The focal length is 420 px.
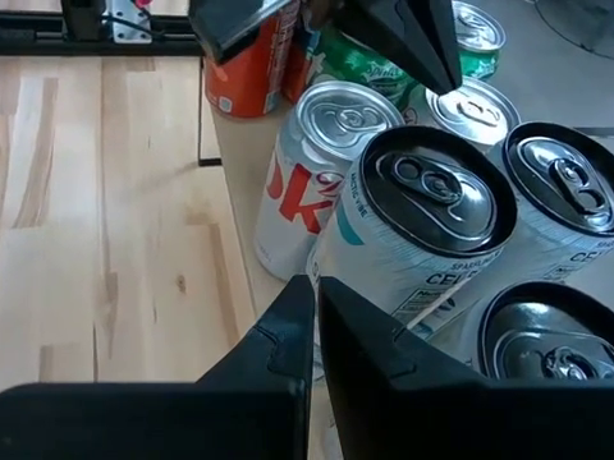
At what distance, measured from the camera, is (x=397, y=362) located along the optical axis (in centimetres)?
6.4

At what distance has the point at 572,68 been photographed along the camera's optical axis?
2629mm

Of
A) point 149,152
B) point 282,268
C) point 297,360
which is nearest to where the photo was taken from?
point 297,360

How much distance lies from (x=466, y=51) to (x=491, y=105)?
0.051 metres

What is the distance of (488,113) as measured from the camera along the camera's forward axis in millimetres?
227

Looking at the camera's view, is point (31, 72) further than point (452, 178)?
Yes

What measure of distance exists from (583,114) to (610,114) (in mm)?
189

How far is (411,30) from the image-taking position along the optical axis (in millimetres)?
197

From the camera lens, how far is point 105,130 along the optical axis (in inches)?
19.54

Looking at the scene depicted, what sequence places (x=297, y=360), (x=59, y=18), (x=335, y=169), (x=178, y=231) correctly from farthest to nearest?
(x=59, y=18)
(x=178, y=231)
(x=335, y=169)
(x=297, y=360)

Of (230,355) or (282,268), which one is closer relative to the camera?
(230,355)

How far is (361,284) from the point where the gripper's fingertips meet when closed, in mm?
39

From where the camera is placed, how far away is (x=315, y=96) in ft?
0.665

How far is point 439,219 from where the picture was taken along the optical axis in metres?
0.130

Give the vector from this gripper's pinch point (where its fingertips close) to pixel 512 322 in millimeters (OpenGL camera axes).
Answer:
(54, -9, -12)

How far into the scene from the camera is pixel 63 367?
349 mm

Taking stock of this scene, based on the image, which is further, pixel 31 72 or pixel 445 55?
pixel 31 72

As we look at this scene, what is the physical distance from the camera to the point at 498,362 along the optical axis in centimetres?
11.3

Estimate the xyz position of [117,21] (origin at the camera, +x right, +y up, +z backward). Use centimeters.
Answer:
(-27.3, 30.1, -57.4)

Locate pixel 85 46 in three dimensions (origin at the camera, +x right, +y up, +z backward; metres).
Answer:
(-0.308, 0.255, -0.552)

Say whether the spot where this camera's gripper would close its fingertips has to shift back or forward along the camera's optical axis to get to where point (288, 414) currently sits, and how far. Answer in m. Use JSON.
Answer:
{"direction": "back", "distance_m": 0.071}

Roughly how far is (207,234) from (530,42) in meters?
2.979

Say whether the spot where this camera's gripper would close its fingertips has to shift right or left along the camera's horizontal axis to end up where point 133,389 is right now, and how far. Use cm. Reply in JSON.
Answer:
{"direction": "left", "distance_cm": 1.9}

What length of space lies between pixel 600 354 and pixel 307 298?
0.091m

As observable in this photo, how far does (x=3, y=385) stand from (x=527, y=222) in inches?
15.74

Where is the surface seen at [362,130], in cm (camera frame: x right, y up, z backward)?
(2.6, 4.7, -19.9)

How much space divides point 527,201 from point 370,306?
0.090m
